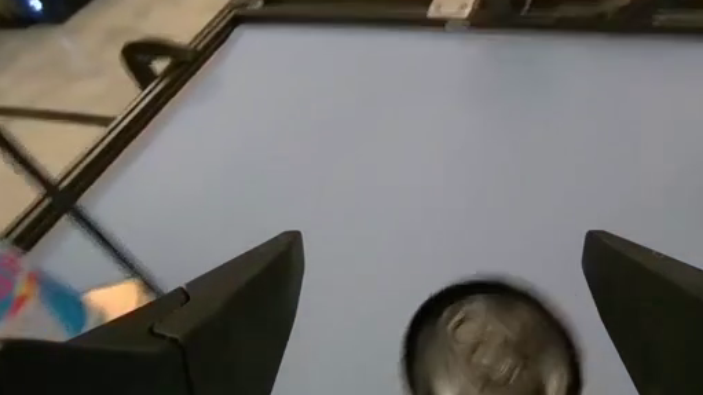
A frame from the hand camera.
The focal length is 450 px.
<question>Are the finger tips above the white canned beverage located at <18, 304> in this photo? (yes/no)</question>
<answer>Yes.</answer>
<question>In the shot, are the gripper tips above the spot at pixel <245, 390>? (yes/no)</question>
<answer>Yes.</answer>
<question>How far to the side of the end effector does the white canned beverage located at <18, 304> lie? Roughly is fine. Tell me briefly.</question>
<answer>About 0.21 m to the left.</answer>
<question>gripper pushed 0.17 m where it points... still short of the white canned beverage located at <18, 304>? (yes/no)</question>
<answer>No</answer>
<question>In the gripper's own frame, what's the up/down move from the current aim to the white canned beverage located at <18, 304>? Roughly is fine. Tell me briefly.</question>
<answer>0.08 m down relative to the gripper axis.</answer>
